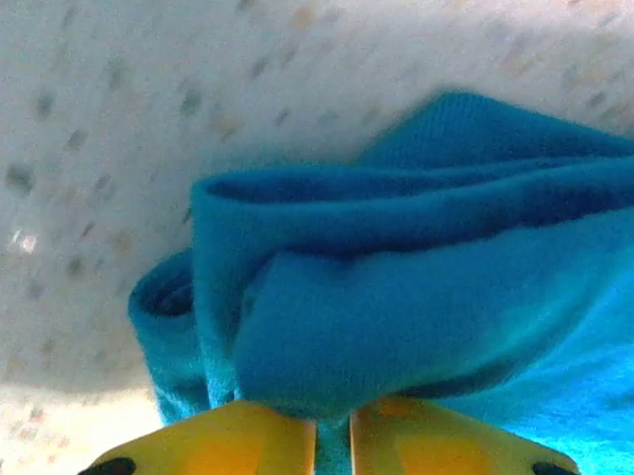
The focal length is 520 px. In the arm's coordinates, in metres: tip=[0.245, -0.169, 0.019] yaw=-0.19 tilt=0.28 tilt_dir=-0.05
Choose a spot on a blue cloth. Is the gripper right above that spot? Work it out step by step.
Blue cloth: pixel (526, 269)
Where the gripper would land: (331, 408)
Gap right in the image ≈ 0.030 m
Gap up in the image ≈ 0.028 m
Image right, in the arm's axes = (cos(yaw), sin(yaw)) = (cos(-0.19), sin(-0.19)) = (0.982, -0.189)
Image up, in the arm's axes = (-sin(yaw), cos(yaw)) = (0.189, 0.982)
Move = gap right * image right + gap up * image up = 0.030 * (0.982, -0.189) + 0.028 * (0.189, 0.982) = (0.035, 0.022) m
Goal = tip + move = (0.245, -0.169) + (0.035, 0.022) = (0.280, -0.147) m
Length of the move = sqrt(0.035^2 + 0.022^2) = 0.041 m
Lined up (within 0.02 m)? 0.041 >= 0.02, so no
